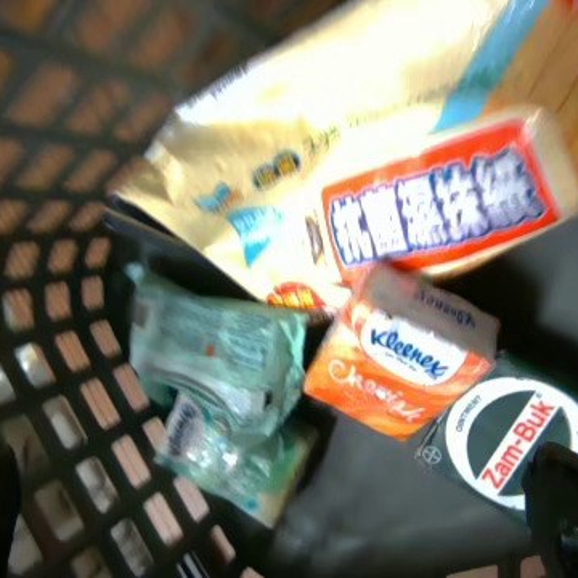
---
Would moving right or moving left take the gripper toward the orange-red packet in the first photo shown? Right.
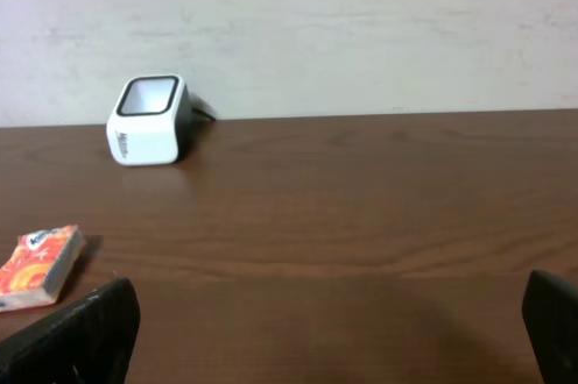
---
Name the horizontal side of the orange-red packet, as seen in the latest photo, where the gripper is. Right.
